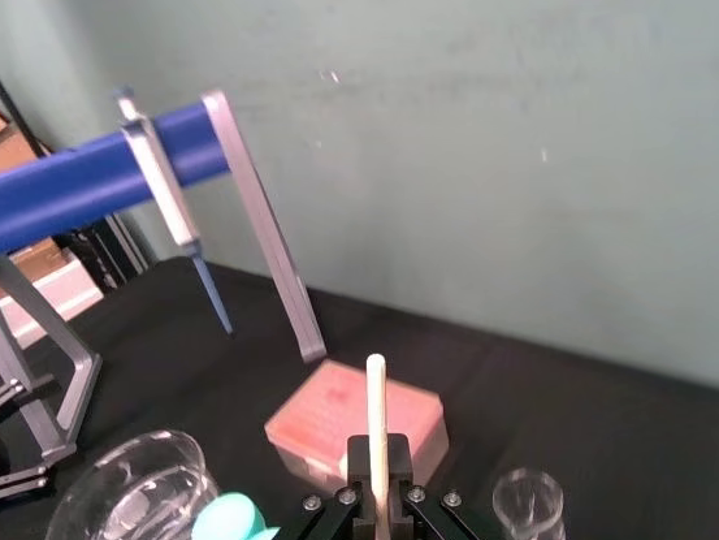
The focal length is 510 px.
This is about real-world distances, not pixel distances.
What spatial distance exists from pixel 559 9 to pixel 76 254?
5.445ft

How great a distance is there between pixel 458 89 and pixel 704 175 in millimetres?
306

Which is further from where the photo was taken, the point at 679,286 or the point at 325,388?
the point at 679,286

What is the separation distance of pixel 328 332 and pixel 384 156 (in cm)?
36.8

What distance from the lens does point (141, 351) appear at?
65.4 cm

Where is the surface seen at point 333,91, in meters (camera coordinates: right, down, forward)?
(-0.042, -0.287, 0.820)

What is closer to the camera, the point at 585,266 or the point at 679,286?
the point at 679,286

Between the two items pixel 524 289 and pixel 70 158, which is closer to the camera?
pixel 70 158

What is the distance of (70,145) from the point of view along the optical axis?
5.350ft

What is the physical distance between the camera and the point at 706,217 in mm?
585

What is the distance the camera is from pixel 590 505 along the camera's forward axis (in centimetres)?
34.0

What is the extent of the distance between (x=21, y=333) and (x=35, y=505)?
1.303 meters

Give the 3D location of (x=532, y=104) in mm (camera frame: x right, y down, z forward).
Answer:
(214, -205, 635)

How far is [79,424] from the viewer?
1.800 feet

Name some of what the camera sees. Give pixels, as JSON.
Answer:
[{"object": "thermometer", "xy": [376, 419]}]

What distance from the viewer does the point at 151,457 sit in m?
0.328

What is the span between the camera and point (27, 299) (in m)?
0.554

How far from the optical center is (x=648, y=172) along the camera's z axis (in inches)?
23.48
